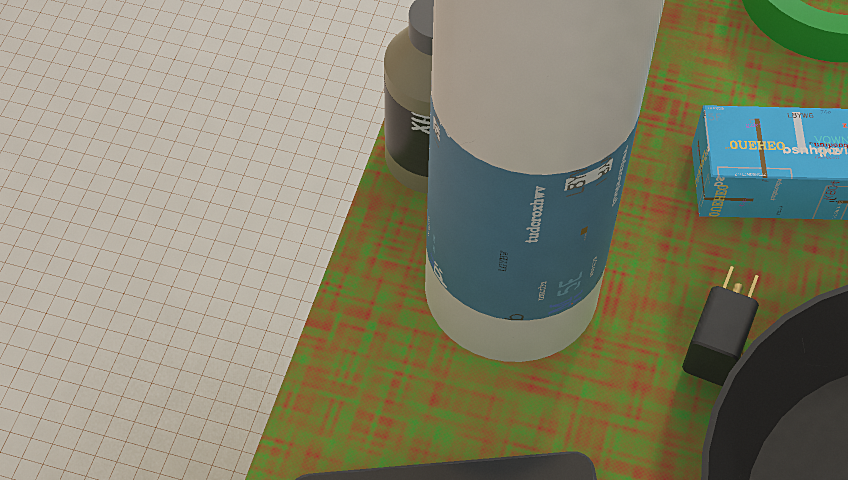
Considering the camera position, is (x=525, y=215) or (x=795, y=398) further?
(x=795, y=398)

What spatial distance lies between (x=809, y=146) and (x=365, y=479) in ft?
0.93

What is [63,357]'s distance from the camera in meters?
1.69

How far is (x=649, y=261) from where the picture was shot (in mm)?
740

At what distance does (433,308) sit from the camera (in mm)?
713

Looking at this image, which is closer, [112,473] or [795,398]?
[795,398]

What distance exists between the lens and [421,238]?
2.447ft

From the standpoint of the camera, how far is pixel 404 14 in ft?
6.55

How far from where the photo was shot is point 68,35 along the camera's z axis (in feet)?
6.45

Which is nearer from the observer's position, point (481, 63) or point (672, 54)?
point (481, 63)

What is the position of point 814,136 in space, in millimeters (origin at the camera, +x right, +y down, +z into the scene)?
(201, -53, 741)

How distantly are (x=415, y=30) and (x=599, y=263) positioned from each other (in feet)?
0.46

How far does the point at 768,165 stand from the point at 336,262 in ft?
0.74

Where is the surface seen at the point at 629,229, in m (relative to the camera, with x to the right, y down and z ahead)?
(0.107, -0.005, 0.751)

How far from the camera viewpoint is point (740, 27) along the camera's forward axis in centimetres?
83.1

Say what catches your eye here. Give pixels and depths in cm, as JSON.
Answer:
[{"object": "charger", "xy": [721, 332], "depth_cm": 68.2}]

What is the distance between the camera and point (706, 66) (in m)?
0.81

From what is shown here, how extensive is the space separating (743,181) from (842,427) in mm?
132
